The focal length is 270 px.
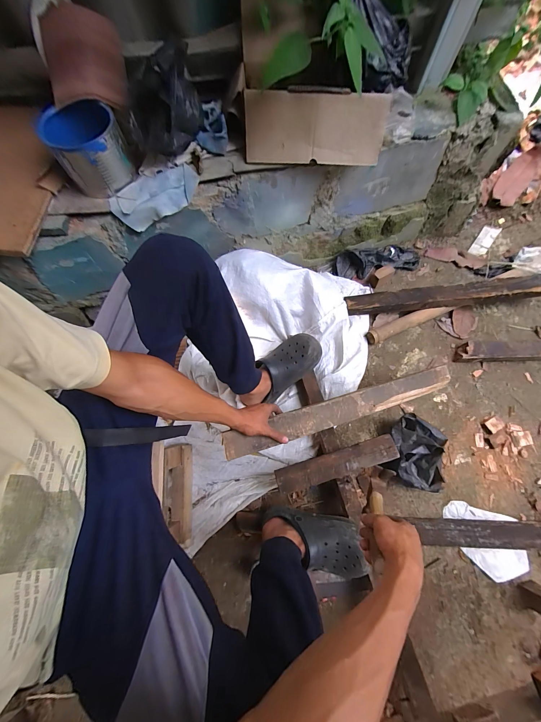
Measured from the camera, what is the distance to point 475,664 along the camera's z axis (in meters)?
0.66

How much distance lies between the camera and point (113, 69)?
60.0 centimetres

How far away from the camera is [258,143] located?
626 millimetres

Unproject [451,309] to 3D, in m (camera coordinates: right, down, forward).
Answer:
(0.614, -0.175, 0.920)

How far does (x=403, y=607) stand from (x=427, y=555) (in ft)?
1.85

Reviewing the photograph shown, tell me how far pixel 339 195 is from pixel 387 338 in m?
0.47

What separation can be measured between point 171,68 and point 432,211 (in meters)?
0.88

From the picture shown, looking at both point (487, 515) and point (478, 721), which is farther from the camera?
point (487, 515)

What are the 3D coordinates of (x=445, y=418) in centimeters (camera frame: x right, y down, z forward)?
(54.0, 17.9, 83.6)

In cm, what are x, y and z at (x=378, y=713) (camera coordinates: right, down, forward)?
(8.9, 29.0, 22.3)

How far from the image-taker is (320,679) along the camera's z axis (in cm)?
23.0

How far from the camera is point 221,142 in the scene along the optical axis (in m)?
0.67

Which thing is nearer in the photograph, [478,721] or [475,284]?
[478,721]

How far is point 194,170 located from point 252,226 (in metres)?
0.20

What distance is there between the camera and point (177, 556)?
371 mm

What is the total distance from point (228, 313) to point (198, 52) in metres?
0.66

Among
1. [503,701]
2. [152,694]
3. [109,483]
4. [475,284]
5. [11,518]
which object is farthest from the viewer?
[475,284]

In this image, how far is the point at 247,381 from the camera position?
0.67 meters

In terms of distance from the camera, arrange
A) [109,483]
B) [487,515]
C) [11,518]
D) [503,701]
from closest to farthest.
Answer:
1. [11,518]
2. [109,483]
3. [503,701]
4. [487,515]

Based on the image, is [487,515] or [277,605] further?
[487,515]

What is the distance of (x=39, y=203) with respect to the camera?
0.64 metres

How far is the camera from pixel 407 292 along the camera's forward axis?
0.86 m

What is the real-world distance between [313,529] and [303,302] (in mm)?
625
